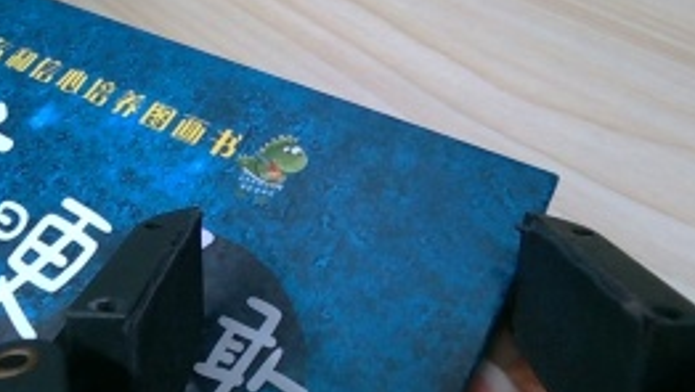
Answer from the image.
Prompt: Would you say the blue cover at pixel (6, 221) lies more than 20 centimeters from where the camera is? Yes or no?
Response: No

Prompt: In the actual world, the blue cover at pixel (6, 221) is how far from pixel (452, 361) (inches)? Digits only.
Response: 3.4

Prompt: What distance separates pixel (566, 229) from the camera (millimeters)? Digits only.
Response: 91

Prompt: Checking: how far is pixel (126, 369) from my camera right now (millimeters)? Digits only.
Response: 63

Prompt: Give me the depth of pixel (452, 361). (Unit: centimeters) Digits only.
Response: 8.8

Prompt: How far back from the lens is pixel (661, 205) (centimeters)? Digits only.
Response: 15.1

